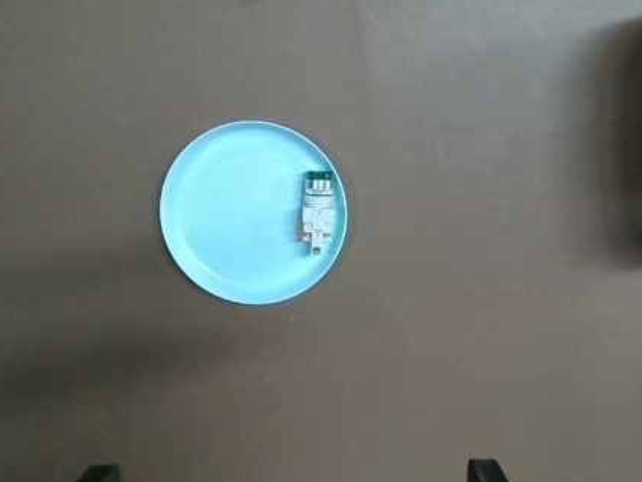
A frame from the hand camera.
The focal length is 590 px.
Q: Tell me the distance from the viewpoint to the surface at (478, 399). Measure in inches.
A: 25.5 inches.
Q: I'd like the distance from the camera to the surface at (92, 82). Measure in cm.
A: 56.5 centimeters.
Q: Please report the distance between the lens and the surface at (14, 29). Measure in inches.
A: 21.8 inches.
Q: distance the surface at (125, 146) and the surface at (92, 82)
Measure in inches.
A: 2.6 inches.
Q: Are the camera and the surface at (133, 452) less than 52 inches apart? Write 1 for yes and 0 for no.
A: 1
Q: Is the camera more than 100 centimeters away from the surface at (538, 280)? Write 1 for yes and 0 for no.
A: 0
